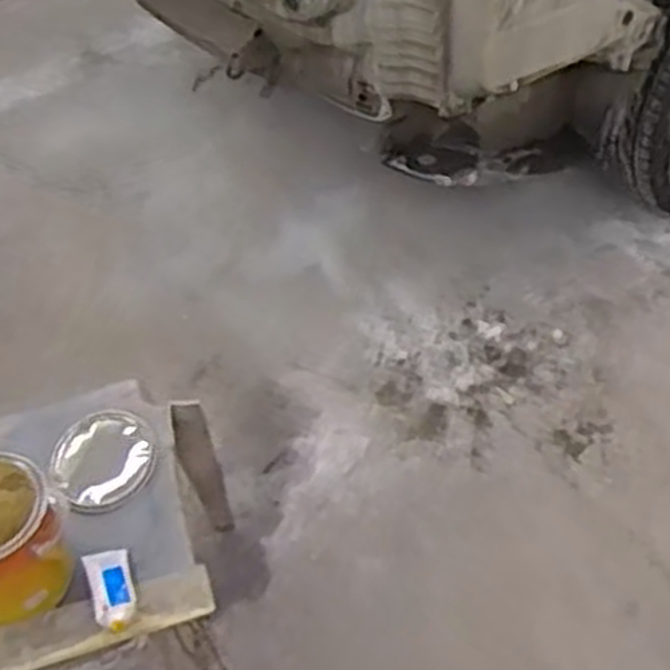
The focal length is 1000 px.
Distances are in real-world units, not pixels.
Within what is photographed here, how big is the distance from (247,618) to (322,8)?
1099 millimetres

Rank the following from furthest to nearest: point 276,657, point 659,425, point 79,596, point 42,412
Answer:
point 659,425, point 276,657, point 42,412, point 79,596

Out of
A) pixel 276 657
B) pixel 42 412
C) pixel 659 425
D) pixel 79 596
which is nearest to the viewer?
pixel 79 596

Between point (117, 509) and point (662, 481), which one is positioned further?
point (662, 481)

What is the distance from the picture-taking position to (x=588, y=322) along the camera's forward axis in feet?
7.09

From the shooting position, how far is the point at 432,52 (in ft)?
5.78

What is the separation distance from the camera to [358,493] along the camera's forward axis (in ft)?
6.38

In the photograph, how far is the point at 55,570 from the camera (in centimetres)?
131.2

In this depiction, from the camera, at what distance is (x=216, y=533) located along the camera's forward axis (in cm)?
196.2

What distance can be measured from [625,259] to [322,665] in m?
1.12

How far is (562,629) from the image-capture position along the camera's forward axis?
175.2 cm

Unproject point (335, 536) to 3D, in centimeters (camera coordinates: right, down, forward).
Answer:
(0.0, 37.1, 190.7)

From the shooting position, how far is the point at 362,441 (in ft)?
6.62

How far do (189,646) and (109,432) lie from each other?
0.32 m

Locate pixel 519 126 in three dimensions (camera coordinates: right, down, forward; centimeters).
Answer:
(38.2, -43.2, 205.9)

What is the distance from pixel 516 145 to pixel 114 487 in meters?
1.11

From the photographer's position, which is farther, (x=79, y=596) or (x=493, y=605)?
(x=493, y=605)

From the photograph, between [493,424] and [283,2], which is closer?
[283,2]

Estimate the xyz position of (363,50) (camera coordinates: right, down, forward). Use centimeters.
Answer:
(5.5, -54.1, 186.5)

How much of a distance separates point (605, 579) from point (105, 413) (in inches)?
35.47

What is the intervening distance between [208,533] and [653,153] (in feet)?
3.92

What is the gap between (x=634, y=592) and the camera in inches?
69.06

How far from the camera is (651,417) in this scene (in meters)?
1.99
